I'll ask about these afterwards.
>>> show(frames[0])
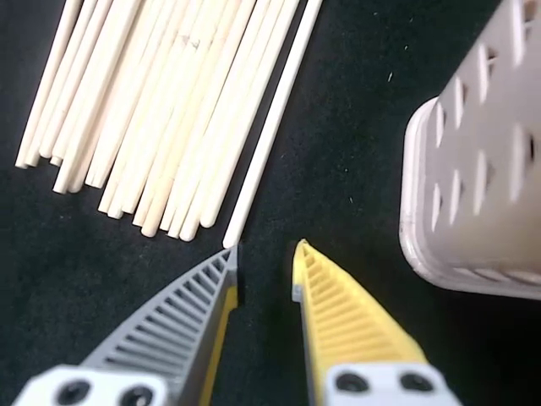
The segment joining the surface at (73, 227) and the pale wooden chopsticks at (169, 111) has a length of 2.4 in.
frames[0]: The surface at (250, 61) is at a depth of 6.3 in.
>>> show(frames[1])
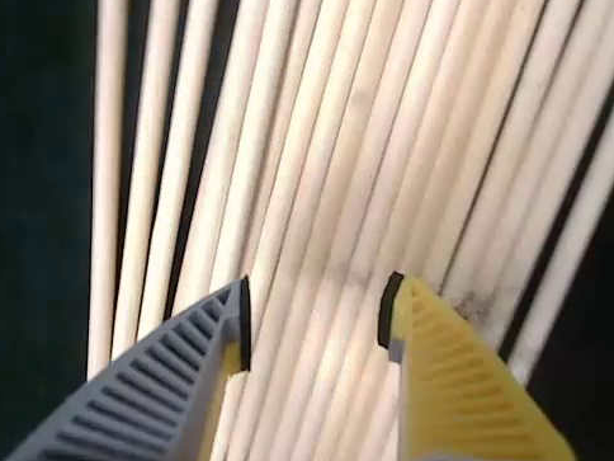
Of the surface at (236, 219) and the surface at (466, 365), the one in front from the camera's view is the surface at (466, 365).
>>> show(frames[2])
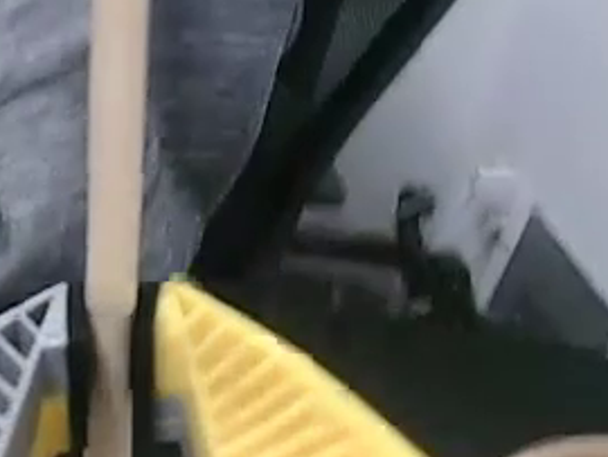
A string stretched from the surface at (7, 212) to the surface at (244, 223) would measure 14.6 in.
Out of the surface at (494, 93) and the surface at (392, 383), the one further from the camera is the surface at (494, 93).
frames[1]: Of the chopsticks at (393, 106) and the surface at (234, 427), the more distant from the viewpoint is the surface at (234, 427).
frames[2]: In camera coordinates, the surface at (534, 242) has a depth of 58.9 in.
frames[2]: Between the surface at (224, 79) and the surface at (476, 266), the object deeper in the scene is the surface at (476, 266).
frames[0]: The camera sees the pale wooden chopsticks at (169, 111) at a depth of 6.4 in.
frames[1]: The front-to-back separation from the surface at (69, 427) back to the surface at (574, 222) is 2.0 in.
